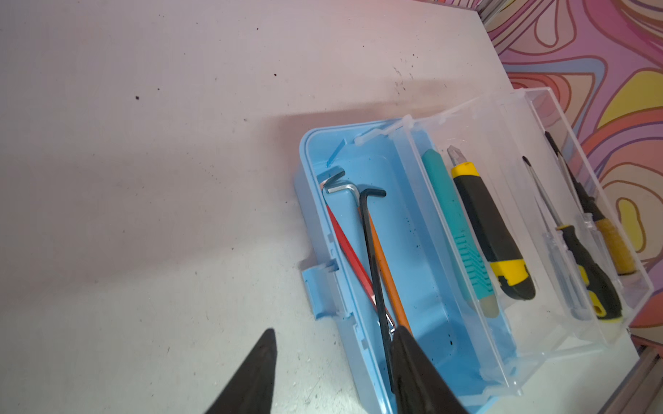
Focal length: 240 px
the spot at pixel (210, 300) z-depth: 8.7 inches
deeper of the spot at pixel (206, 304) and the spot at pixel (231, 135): the spot at pixel (231, 135)
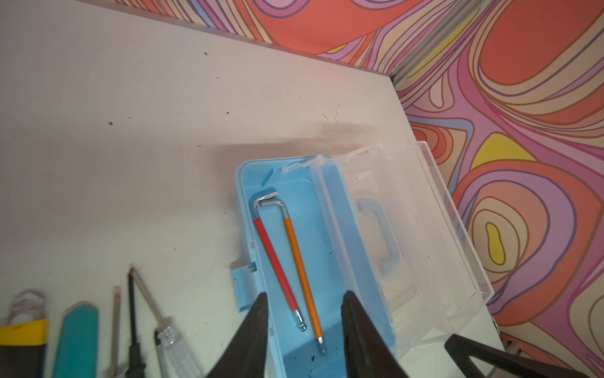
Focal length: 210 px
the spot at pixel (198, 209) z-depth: 11.1 inches
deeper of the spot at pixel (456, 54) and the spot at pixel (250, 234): the spot at pixel (456, 54)
